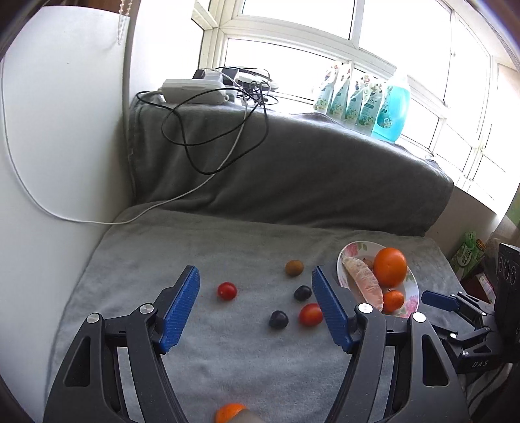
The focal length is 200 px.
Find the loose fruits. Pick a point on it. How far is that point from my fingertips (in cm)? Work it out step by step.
Where the fingertips would meet: at (255, 268), depth ≈ 13.1 cm
Loose fruits: at (227, 290), depth ≈ 24.7 cm
Ahead = object depth - fingertip depth = 24.7 - 13.1 = 11.6 cm
Right of the fingertips ≈ -3.7 cm
Down from the fingertips ≈ 6.2 cm
Total distance = √(ahead² + right² + down²) = √(11.6² + (-3.7)² + 6.2²) = 13.7 cm
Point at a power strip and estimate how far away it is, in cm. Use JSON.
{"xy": [192, 91], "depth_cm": 30.1}
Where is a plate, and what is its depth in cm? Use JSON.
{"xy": [410, 286], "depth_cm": 26.8}
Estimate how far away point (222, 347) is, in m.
0.198
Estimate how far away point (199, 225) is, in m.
0.346
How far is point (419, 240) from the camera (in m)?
0.417
